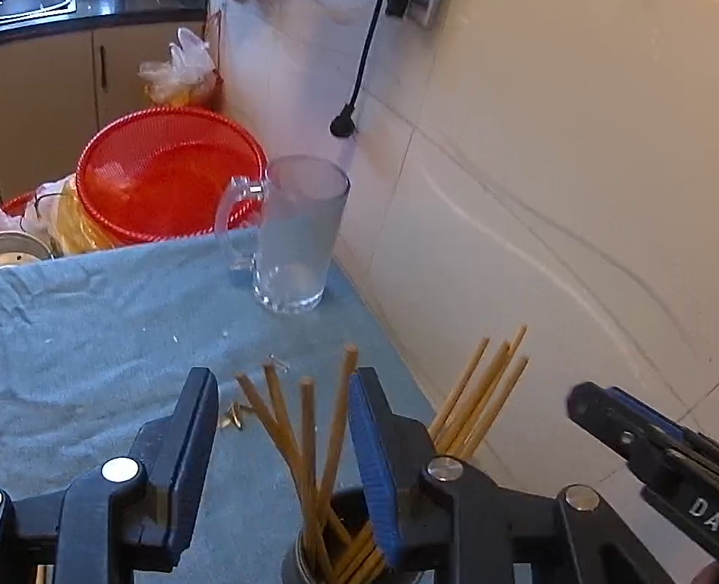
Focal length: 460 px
Between the spot at pixel (279, 25) and the spot at pixel (200, 428), the one that lies farther from the camera is the spot at pixel (279, 25).
Between the spot at pixel (628, 425) and the spot at pixel (430, 297), the one that lies farther from the camera is the spot at pixel (430, 297).
Between the spot at pixel (37, 158) and the spot at pixel (23, 40), the one that lies farther from the camera is the spot at pixel (37, 158).
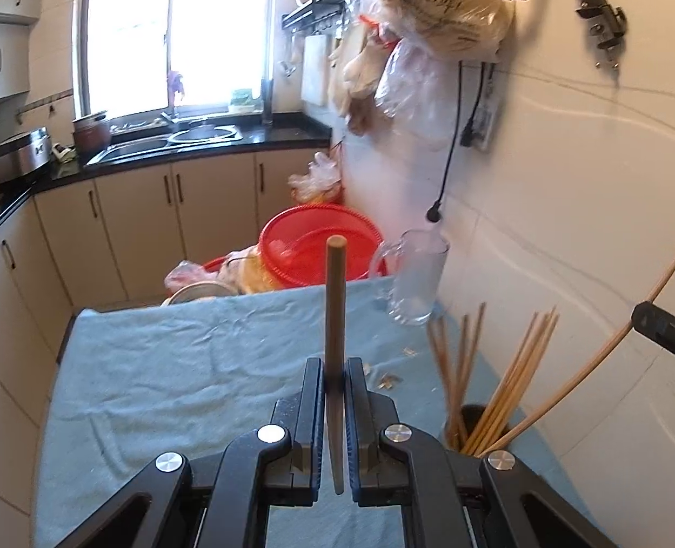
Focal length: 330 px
Between the spot at pixel (440, 464) and the spot at pixel (87, 166), the one that lies farther from the camera is the spot at pixel (87, 166).
Between the spot at pixel (419, 325) and the spot at pixel (86, 472), the one that lies farther from the camera is the spot at pixel (419, 325).
Between the spot at pixel (229, 258) and the spot at pixel (394, 466), the one that lies farther from the camera is the spot at pixel (229, 258).
